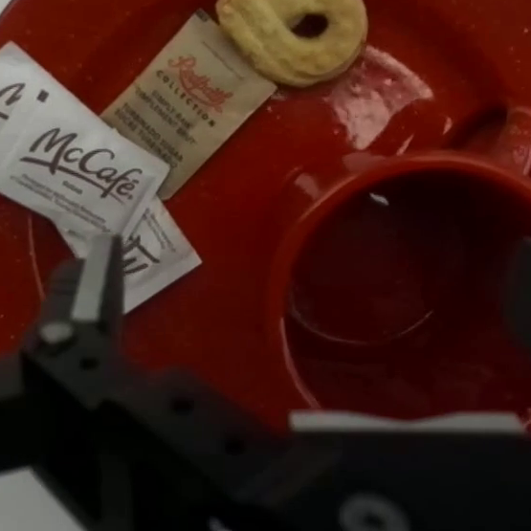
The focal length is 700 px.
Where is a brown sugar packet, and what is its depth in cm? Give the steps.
Position in the image: (198, 92)
Endpoints: (141, 147), (236, 51)
Apparent size = sqrt((236 - 141)^2 + (147 - 51)^2) = 135 px
Physical size: about 5.3 cm
Distance from the camera = focal length * physical size / apparent size = 700 * 5.3 / 135 = 27.5 cm
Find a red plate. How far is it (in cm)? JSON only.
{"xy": [482, 30], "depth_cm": 25.6}
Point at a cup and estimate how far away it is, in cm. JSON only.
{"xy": [406, 226], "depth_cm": 27.7}
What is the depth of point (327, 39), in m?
0.260
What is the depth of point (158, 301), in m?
0.291
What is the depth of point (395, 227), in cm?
27.7
